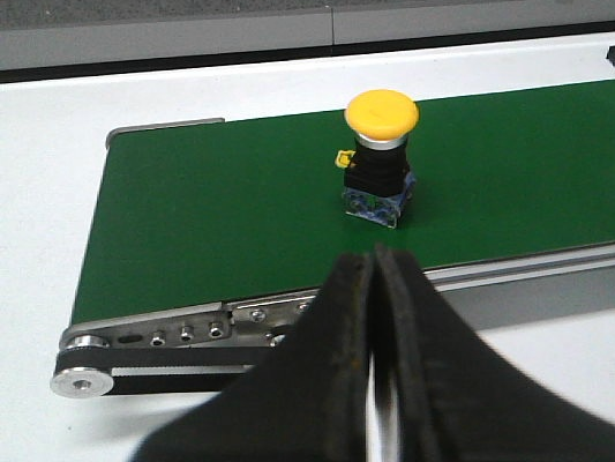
Edge to edge, how wide is the yellow button at (383,114)?
[A] 7.1cm
[B] 3.7cm
Answer: B
distance from camera to the glossy green conveyor belt at (222,210)?
[A] 15.8cm
[B] 34.0cm
[C] 73.4cm
Answer: B
What's the distance between the glossy green conveyor belt at (222,210) and the yellow button at (383,114)?
[A] 12.2cm
[B] 27.4cm
[C] 18.3cm
Answer: A
